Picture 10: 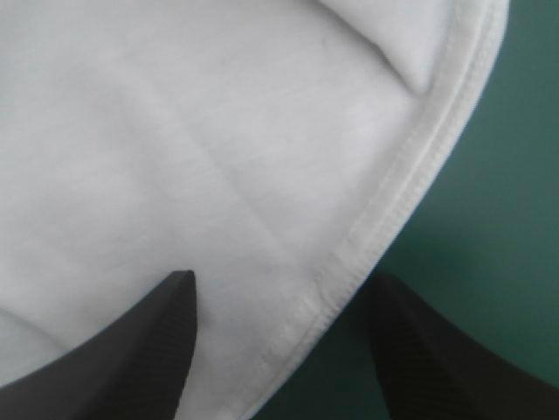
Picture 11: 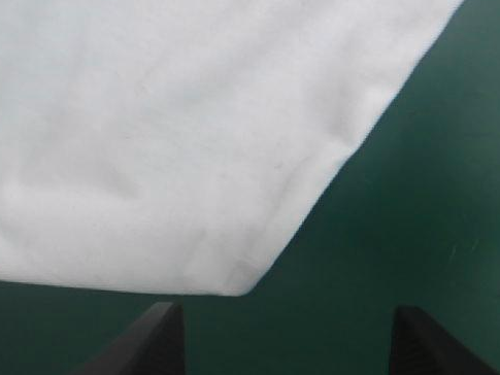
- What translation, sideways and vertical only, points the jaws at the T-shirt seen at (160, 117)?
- 0.044 m to the left / 0.039 m up
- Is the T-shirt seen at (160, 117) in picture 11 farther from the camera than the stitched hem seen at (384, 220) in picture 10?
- Yes
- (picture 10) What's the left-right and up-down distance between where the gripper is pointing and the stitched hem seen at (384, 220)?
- 0.026 m to the right / 0.026 m up
